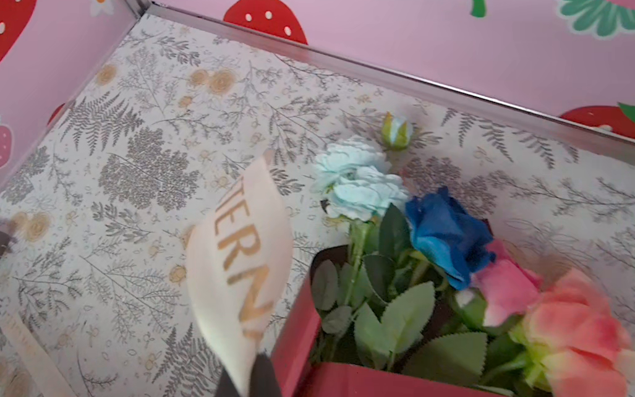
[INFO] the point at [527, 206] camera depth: 39 centimetres.
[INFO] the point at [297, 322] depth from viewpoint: 32 centimetres.
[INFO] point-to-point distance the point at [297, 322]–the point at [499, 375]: 14 centimetres.
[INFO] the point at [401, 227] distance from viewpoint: 34 centimetres.
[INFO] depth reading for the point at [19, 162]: 62 centimetres.
